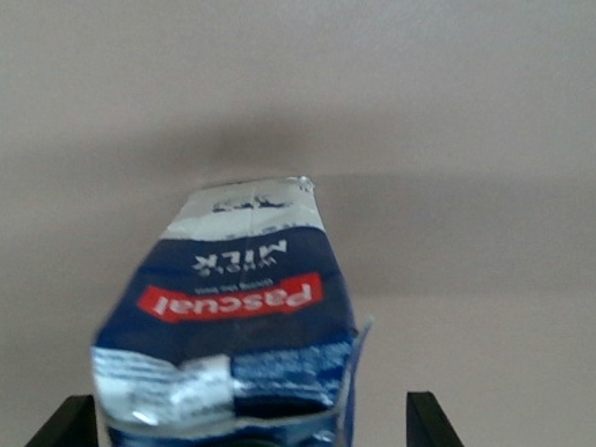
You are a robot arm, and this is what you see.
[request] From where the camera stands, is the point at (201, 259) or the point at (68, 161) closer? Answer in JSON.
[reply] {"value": "point at (201, 259)"}
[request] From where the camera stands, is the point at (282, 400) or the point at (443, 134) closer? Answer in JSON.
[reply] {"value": "point at (282, 400)"}
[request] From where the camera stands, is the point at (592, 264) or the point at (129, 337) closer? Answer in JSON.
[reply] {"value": "point at (129, 337)"}
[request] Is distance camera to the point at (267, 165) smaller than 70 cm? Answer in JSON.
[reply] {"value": true}
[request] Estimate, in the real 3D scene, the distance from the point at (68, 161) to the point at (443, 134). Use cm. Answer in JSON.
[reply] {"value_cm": 22.8}
